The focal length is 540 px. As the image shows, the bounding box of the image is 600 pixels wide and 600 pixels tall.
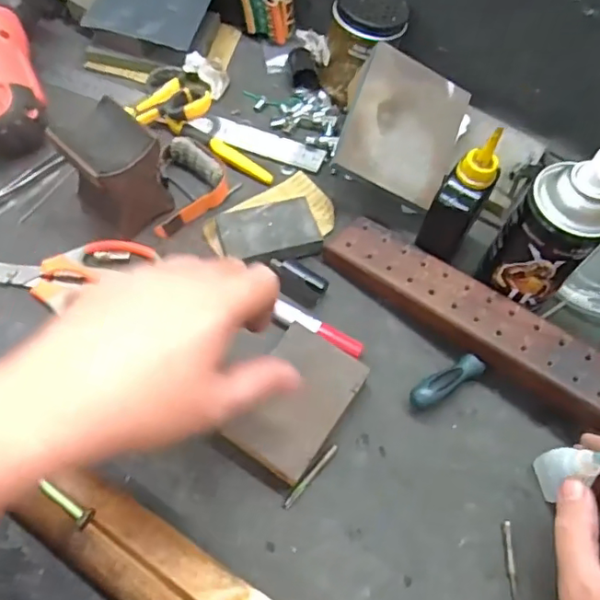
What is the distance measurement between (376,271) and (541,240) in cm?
12.6

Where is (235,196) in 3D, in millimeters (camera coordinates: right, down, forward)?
(-61, -97, 507)

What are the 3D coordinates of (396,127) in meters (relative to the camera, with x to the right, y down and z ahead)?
(0.083, -0.149, 0.467)

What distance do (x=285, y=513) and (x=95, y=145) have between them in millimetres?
306

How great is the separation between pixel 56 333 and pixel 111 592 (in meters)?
0.181

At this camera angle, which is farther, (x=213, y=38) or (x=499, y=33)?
(x=213, y=38)

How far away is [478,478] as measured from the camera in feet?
1.317

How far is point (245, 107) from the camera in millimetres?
557

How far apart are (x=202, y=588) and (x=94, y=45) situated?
0.523 metres

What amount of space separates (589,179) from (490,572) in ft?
0.883

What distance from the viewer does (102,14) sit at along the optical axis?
556mm

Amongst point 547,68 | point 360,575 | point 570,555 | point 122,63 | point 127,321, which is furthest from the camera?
point 122,63

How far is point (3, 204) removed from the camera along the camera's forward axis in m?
0.484

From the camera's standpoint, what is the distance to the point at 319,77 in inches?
21.97

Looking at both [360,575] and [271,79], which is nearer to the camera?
[360,575]

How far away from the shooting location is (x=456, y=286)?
1.425ft

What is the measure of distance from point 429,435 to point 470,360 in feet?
0.219

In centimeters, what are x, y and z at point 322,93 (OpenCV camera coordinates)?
(2.3, -21.2, 55.7)

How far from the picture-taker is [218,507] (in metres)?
0.380

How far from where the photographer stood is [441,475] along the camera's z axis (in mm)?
402

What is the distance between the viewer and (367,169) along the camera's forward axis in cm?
45.2

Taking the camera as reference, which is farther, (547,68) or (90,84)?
(90,84)

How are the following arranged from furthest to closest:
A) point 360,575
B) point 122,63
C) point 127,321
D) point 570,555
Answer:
point 122,63 → point 360,575 → point 570,555 → point 127,321
